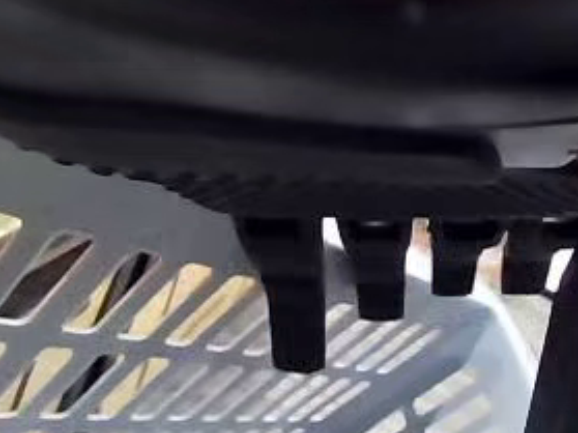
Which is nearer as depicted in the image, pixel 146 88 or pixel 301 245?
pixel 146 88

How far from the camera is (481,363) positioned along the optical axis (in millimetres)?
248

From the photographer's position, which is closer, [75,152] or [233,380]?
[75,152]

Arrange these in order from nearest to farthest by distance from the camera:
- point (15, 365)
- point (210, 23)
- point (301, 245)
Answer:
point (210, 23)
point (301, 245)
point (15, 365)

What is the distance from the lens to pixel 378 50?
0.07 metres

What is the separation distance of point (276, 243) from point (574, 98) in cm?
8.3

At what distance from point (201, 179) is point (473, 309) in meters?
0.18

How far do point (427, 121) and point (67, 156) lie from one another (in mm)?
40

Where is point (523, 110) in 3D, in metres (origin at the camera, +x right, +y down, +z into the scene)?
(0.026, -0.012, 0.067)

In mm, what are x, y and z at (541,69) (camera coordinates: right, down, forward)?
(26, -15, 63)

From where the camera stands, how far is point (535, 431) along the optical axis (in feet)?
0.27

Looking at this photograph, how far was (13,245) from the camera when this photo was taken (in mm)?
163

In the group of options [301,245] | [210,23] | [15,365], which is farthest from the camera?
[15,365]

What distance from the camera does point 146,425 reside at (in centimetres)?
23.7

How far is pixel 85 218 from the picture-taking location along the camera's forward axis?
6.49 inches

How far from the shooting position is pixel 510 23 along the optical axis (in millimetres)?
62

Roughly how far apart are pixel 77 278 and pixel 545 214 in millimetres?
128

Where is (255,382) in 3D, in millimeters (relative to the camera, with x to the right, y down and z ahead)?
(-13, 65, 242)

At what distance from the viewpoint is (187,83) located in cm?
6.7

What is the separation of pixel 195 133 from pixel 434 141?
2.6 centimetres

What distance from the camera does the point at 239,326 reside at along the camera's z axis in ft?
0.72

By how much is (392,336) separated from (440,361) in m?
0.03
